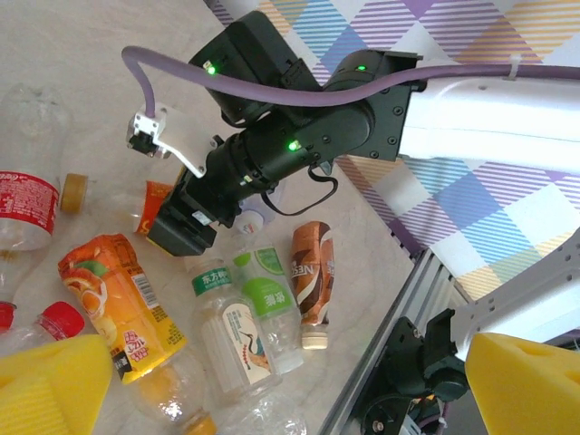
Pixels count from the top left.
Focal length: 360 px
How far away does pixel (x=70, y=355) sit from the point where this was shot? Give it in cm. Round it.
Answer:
8
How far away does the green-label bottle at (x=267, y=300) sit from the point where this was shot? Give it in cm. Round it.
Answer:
39
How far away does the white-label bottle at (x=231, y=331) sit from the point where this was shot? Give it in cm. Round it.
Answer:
35
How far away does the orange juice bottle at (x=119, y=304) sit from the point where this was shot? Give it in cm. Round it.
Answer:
30
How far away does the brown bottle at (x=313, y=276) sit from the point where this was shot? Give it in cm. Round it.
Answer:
46
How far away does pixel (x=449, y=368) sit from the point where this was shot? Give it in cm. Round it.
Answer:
41
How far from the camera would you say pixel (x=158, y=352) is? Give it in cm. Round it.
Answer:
30
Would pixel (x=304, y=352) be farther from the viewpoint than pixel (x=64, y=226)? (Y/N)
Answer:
Y
